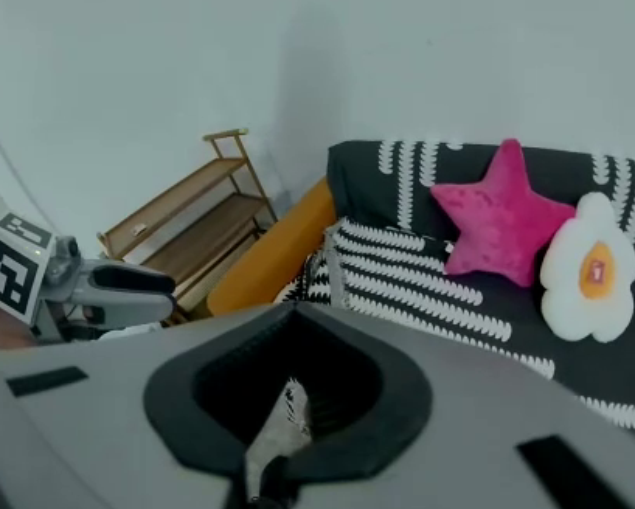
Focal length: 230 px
From the camera, how far is point [260, 128]?
(a) 22.8 cm
(b) 187.1 cm
(c) 46.0 cm
(d) 92.7 cm
Answer:
d
From the camera, how far is point [215, 205]?
(a) 58.7 cm
(b) 118.5 cm
Answer:
b
the camera and point [131, 281] less than 9.7 cm apart?
(a) Yes
(b) No
Answer:
b
Tell me which of point [272, 16] and point [95, 239] is more distant from the lens.
(a) point [272, 16]
(b) point [95, 239]
Answer:
b
I want to know how far point [412, 200] is from the camera.
(a) 69.9 cm
(b) 39.3 cm
(c) 12.4 cm
(d) 22.1 cm
Answer:
a
